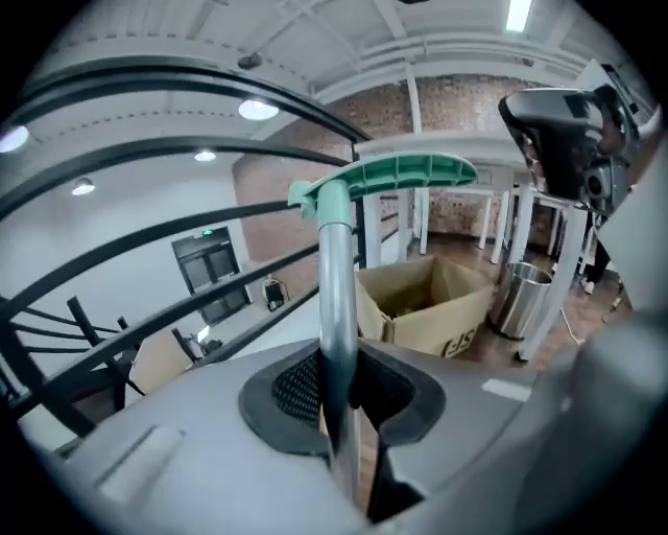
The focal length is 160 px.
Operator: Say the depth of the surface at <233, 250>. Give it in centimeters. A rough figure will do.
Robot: Around 533 centimeters
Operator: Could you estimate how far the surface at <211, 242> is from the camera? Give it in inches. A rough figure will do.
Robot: Around 181 inches
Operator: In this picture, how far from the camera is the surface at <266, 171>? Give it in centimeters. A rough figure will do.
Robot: Around 360 centimeters
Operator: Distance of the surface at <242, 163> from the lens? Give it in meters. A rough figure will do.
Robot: Around 4.06 meters
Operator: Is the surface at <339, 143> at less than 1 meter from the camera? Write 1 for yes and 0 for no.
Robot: 0
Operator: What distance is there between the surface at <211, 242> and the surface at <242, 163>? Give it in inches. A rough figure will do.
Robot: Around 112 inches
